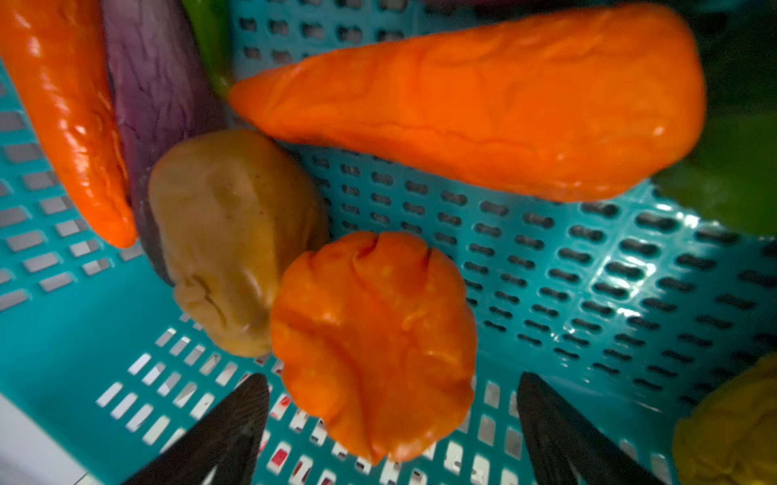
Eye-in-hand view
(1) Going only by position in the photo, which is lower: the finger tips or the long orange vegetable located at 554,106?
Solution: the finger tips
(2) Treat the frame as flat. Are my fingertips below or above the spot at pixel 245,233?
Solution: below
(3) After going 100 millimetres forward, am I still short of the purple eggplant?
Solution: nope
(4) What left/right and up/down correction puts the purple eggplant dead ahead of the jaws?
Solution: 84 millimetres to the left, then 81 millimetres up
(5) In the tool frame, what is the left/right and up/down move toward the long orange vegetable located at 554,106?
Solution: 31 millimetres to the right, then 85 millimetres up
